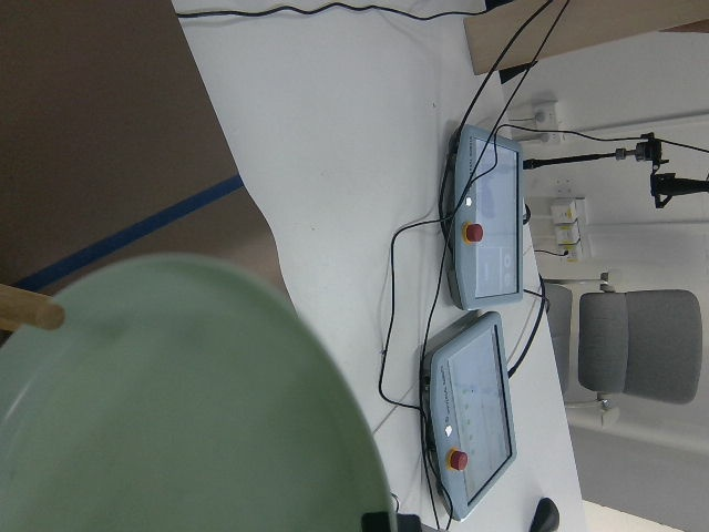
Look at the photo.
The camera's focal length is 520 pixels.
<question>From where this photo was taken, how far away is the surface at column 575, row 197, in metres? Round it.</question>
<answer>2.20 m</answer>
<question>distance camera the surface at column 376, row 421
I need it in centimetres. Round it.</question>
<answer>71 cm</answer>
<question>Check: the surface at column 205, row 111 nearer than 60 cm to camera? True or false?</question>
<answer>True</answer>
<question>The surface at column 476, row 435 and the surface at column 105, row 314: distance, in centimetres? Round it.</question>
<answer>76 cm</answer>
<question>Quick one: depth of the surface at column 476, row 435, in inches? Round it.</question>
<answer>34 in</answer>
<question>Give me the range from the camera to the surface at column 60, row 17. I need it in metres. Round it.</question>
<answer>0.31 m</answer>
